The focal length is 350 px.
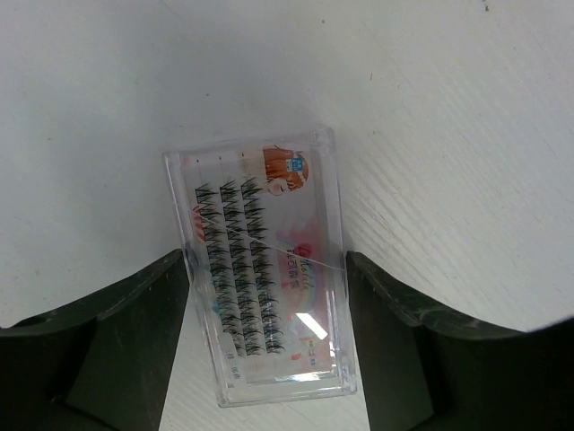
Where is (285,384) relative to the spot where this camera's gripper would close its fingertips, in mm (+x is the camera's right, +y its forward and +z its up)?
(8, 10, -58)

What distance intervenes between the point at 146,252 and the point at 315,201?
2.93 inches

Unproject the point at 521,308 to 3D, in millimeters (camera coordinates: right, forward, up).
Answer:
(109, 158, -40)

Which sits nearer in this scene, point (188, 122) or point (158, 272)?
point (158, 272)

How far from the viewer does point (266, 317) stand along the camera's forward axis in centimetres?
14.9

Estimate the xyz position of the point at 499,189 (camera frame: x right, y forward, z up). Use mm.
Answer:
(89, 142, 12)

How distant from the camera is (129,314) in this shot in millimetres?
90

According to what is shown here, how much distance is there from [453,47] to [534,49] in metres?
0.03

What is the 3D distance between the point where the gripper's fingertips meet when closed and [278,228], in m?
0.02

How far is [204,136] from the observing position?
136 millimetres

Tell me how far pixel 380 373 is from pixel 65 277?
0.444 ft

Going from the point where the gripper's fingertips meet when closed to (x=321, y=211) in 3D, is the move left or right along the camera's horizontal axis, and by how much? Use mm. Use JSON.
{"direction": "right", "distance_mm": 22}

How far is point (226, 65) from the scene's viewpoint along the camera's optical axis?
12.9 centimetres

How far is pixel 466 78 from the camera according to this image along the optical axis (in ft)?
0.43

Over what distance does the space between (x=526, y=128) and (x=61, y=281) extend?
203 mm

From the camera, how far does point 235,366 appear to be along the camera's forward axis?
0.515ft

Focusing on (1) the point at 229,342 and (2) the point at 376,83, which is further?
(1) the point at 229,342

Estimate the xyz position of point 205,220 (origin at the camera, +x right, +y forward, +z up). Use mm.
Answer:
(-29, 140, -1)

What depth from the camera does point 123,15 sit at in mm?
125

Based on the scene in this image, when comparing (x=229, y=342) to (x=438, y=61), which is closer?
(x=438, y=61)

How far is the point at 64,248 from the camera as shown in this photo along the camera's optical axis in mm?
149

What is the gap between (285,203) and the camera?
137mm

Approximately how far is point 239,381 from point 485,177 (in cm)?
13.7

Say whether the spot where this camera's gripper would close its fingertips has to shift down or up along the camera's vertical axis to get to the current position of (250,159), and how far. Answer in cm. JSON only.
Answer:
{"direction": "up", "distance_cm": 3.9}

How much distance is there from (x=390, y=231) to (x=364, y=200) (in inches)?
0.71
